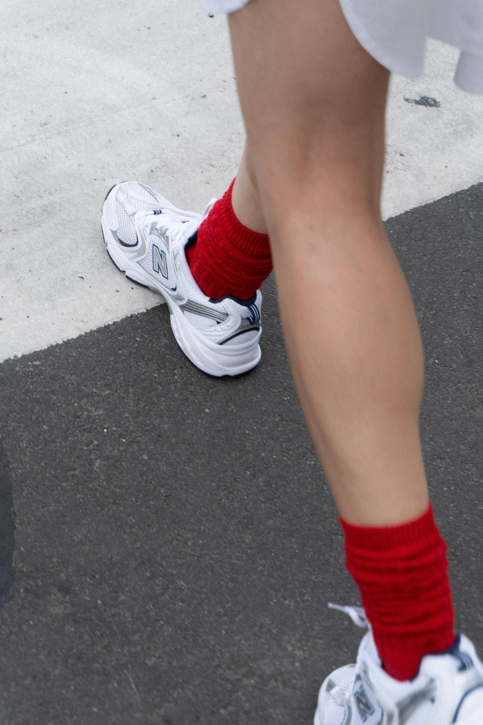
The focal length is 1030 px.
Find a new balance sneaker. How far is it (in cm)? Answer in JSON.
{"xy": [170, 275], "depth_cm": 117.9}
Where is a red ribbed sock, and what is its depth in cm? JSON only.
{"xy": [403, 590], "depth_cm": 75.9}
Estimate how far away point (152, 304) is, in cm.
124.4
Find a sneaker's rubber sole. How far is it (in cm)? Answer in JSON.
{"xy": [182, 328], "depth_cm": 116.5}
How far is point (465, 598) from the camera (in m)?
0.985
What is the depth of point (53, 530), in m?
1.026
